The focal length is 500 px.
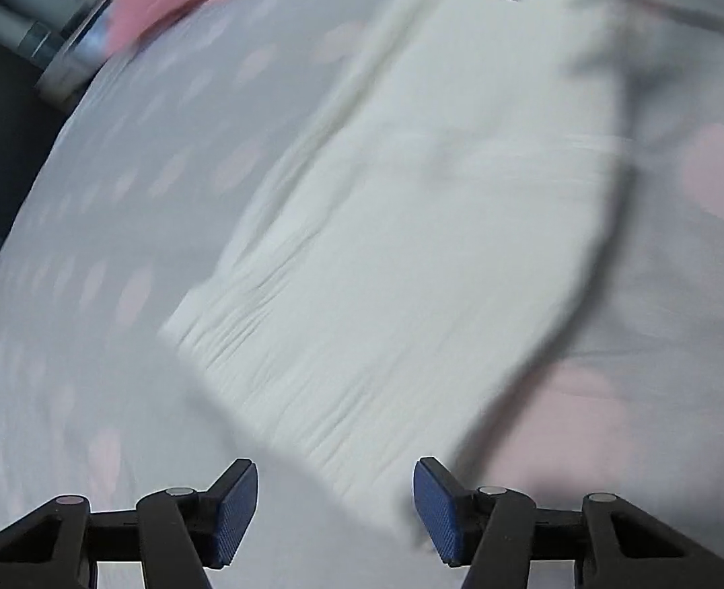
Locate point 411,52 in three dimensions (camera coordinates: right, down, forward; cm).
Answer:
(4.5, -21.6, 41.0)

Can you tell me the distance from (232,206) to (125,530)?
0.40 meters

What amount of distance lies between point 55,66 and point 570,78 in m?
1.95

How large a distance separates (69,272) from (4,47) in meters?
2.02

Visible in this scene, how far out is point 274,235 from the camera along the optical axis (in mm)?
399

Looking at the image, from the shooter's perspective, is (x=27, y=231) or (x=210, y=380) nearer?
(x=210, y=380)

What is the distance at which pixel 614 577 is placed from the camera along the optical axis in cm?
6.1

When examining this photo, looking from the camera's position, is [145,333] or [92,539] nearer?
[92,539]

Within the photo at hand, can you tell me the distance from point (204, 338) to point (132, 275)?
194mm

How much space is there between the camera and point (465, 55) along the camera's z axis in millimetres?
368

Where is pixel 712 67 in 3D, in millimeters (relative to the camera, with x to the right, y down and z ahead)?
(225, -153, 240)

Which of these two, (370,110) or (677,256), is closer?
(677,256)

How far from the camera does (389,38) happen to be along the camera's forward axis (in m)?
0.44

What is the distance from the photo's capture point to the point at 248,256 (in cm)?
40.8

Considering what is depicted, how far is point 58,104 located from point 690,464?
8.244 feet

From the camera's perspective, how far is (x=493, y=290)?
10.51 inches

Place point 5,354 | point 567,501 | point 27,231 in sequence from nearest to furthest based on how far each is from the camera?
point 567,501 → point 5,354 → point 27,231

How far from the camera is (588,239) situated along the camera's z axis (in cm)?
24.8

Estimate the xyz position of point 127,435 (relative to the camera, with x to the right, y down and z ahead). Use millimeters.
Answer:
(-211, 123, 403)

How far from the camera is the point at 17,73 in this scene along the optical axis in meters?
1.80

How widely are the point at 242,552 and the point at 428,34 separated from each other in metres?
0.44

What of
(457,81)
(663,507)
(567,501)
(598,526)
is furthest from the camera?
(457,81)

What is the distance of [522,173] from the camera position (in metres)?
0.29
